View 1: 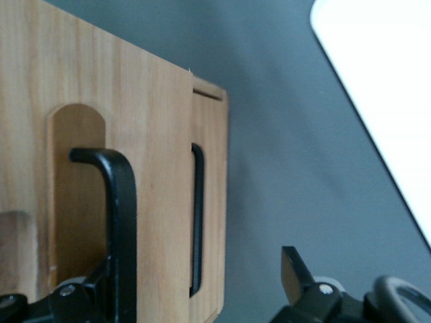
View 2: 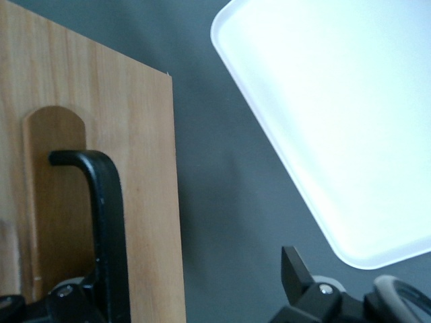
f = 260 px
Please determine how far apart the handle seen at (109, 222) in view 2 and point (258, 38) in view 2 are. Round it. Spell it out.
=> Thirty-two centimetres
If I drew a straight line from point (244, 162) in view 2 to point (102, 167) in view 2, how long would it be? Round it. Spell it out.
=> Twenty-seven centimetres
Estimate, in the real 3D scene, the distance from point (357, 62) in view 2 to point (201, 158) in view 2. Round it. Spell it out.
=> Twenty-four centimetres
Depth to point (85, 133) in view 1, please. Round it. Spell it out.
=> Fifteen centimetres
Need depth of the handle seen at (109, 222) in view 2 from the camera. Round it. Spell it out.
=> Eleven centimetres
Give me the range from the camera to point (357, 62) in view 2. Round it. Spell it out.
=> Thirty centimetres
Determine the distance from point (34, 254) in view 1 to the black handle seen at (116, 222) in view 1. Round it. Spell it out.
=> Five centimetres
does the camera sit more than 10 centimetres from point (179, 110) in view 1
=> Yep
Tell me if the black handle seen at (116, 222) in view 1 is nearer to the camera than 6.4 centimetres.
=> Nope
